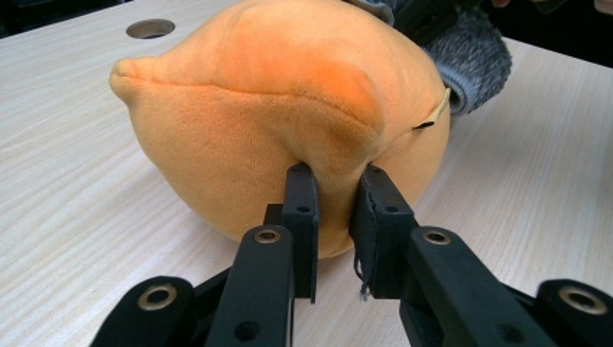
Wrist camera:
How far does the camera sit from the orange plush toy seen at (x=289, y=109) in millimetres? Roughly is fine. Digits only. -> 87
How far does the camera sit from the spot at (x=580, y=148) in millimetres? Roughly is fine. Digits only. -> 231
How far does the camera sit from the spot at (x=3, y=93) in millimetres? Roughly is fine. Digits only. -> 249
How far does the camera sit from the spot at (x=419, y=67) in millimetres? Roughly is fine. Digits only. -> 102
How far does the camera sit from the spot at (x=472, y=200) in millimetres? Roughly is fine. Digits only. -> 194
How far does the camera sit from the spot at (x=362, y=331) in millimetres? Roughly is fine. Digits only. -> 141
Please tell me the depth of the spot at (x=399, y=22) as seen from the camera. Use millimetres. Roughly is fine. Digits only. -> 168
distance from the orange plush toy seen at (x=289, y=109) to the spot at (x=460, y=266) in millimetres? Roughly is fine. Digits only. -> 56
